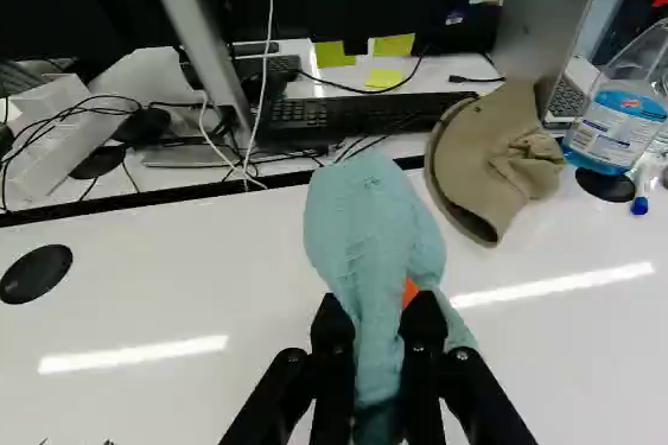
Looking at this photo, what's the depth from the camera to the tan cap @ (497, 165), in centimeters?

42.1 cm.

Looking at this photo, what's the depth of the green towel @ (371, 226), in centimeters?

12.3 cm.

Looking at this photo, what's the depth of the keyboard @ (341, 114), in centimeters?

51.0 cm.

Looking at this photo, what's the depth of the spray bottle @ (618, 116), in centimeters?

39.4 cm.

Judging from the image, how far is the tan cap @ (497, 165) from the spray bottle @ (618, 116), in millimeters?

176 mm.

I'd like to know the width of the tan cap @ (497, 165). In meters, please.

0.222 m.

